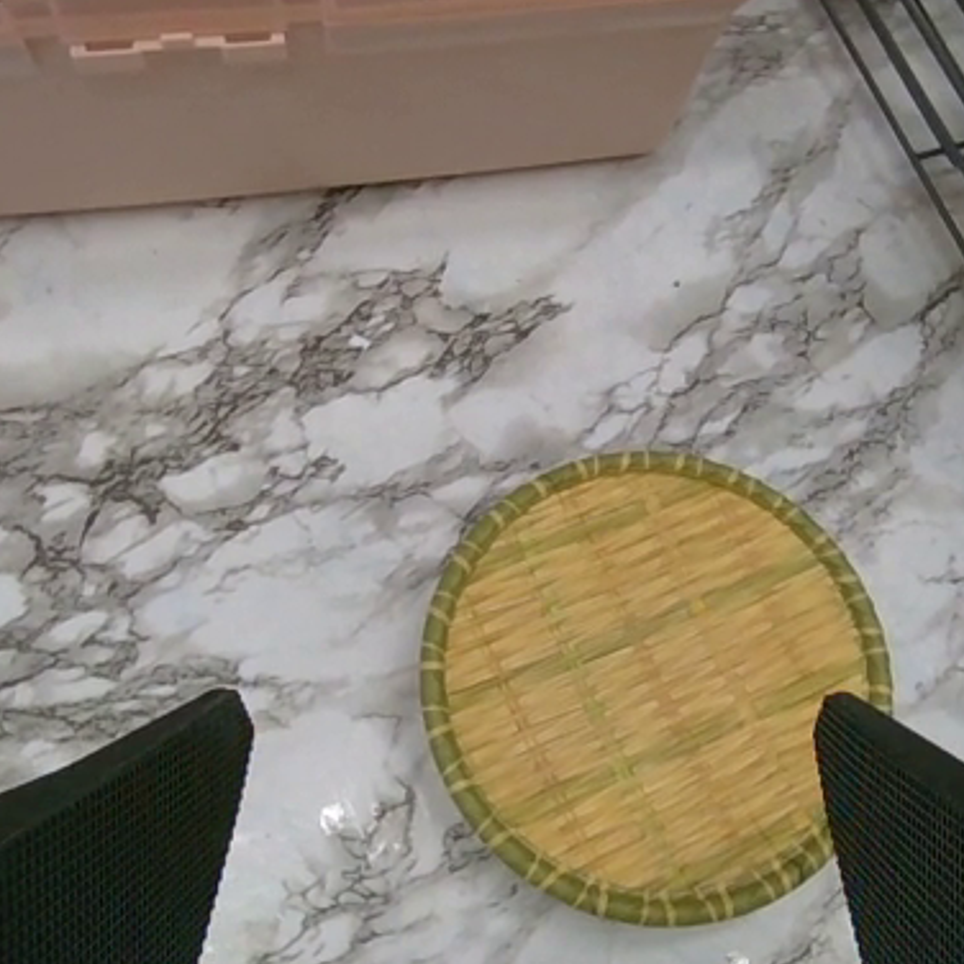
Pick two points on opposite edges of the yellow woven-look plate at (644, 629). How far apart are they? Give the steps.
Physical size: about 17.5 cm
Opposite edges: (561, 898), (733, 472)
Apparent size = sqrt((733 - 561)^2 + (898 - 472)^2) = 459 px
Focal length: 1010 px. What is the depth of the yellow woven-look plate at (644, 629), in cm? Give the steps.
Distance = focal length * physical size / apparent size = 1010 * 17.5 / 459 = 38.5 cm
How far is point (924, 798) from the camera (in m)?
0.104
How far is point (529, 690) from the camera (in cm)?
37.3
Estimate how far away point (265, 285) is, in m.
0.419
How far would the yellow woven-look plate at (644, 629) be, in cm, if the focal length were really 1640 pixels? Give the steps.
Distance = focal length * physical size / apparent size = 1640 * 17.5 / 459 = 62.5 cm
